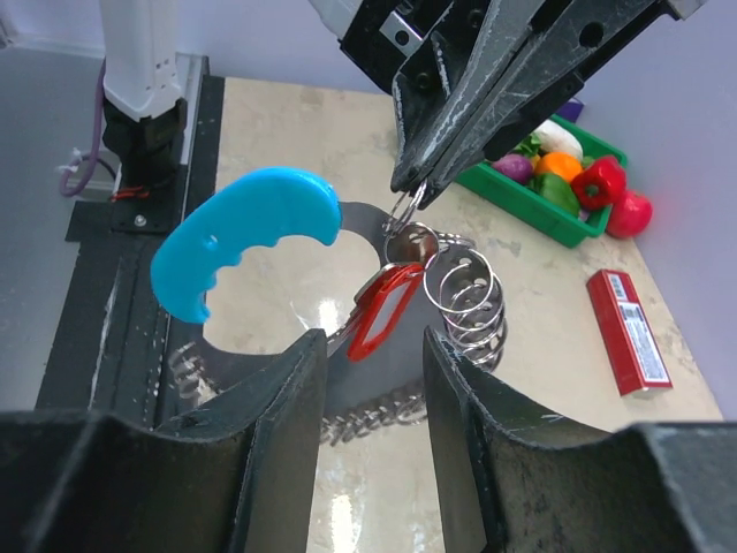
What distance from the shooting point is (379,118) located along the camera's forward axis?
0.82 meters

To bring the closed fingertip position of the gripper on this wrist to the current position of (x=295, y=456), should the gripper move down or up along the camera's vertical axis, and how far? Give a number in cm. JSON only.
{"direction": "down", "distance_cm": 1.7}

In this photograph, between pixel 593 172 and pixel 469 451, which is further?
pixel 593 172

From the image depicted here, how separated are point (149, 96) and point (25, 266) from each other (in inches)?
9.77

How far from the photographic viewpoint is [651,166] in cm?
76.6

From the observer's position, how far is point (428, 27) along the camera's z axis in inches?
7.64

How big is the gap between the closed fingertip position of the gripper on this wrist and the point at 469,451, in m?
0.08

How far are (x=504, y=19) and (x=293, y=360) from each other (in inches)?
4.82

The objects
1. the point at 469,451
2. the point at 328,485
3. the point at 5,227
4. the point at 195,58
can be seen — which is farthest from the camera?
the point at 195,58

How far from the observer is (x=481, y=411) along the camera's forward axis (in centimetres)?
8.1

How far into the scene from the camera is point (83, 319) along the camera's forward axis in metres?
0.50

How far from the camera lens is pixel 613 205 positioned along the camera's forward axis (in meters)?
0.72

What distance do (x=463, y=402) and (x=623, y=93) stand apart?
0.94 metres

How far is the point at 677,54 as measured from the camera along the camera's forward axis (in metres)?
0.72

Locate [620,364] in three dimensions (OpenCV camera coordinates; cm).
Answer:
(33.5, 11.2, 62.0)

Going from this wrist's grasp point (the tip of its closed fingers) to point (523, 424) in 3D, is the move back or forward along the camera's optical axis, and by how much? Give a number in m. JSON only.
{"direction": "back", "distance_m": 0.075}

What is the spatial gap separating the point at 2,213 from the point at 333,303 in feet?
1.37

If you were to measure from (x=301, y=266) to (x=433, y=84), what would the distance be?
448mm

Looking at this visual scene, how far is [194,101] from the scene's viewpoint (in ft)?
2.40

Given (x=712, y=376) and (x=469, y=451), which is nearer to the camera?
(x=469, y=451)

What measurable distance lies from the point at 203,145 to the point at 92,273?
0.866ft

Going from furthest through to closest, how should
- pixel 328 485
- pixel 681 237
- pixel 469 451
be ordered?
pixel 681 237 → pixel 328 485 → pixel 469 451

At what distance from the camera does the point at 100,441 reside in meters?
0.03

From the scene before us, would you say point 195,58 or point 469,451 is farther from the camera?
point 195,58

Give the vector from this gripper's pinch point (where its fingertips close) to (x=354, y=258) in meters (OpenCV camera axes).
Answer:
(-0.032, -0.053, 0.488)

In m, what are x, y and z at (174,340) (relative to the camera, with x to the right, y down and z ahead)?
(-0.235, 0.066, 0.521)

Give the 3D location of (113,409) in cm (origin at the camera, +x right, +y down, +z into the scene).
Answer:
(-27.2, 13.0, 46.2)
